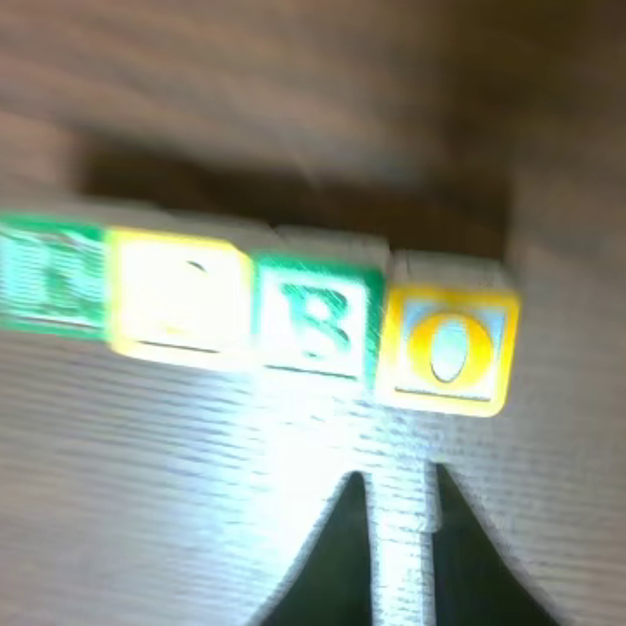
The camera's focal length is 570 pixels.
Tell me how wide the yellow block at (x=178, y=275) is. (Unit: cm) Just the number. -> 3.3
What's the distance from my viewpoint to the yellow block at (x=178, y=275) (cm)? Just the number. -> 12.8
